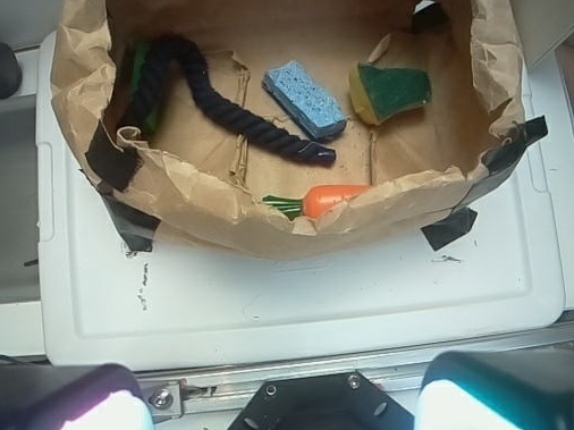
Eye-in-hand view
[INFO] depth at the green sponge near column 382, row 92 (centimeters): 26
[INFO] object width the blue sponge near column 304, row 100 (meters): 0.03
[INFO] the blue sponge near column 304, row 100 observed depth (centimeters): 28
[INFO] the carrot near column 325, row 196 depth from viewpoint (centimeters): 27
